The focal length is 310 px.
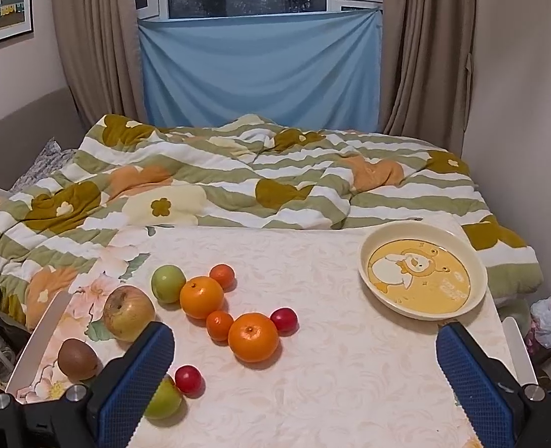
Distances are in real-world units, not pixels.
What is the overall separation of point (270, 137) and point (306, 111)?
40.6cm

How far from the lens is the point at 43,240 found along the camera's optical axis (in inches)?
32.94

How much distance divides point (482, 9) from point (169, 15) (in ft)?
5.164

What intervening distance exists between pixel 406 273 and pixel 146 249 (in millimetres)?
433

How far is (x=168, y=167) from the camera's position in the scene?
1.062 m

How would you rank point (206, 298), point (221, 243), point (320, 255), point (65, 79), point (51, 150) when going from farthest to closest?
point (65, 79), point (51, 150), point (221, 243), point (320, 255), point (206, 298)

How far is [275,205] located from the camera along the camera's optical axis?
911 millimetres

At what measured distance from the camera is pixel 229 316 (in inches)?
14.36

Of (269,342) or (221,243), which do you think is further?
(221,243)

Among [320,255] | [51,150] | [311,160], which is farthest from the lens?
[51,150]

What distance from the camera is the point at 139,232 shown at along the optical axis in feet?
1.836

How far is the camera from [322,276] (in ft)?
1.467

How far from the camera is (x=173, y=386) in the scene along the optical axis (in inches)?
11.35

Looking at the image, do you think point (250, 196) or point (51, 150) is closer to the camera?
point (250, 196)

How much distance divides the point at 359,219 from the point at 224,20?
1.273 meters

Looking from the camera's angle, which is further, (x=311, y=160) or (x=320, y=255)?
(x=311, y=160)

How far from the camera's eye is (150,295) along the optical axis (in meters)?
0.432

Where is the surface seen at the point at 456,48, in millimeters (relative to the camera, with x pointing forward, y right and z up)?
(1137, 841, 865)

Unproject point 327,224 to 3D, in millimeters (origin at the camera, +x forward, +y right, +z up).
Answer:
(795, 135, 0)

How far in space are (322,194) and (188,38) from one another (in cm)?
124.6

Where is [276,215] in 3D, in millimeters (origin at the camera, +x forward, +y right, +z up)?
(836, 3, 24)

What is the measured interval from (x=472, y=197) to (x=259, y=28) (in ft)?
4.218

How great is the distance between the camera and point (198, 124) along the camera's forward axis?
67.32 inches
